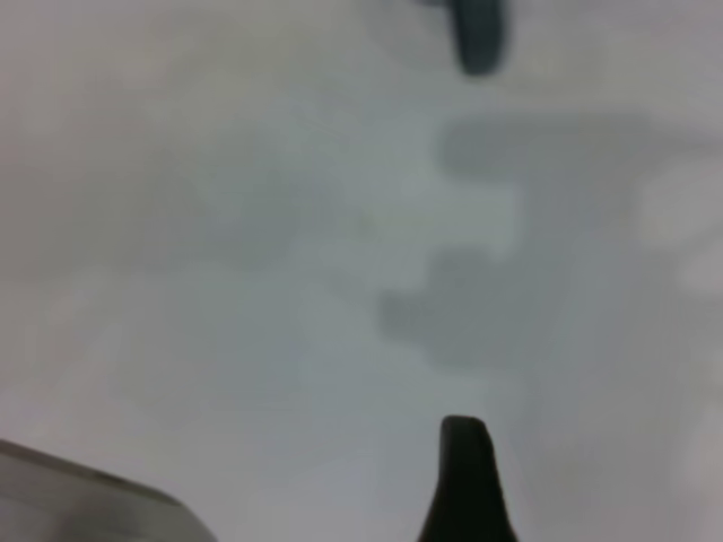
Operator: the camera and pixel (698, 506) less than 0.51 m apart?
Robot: yes
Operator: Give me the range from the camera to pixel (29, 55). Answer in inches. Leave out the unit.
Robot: 13.1
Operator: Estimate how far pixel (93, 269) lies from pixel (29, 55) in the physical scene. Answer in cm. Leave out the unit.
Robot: 10.6
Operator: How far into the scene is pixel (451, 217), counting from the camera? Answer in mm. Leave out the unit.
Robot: 322
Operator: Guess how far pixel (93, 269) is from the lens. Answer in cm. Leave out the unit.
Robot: 34.2
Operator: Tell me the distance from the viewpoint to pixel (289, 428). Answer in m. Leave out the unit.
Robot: 0.341
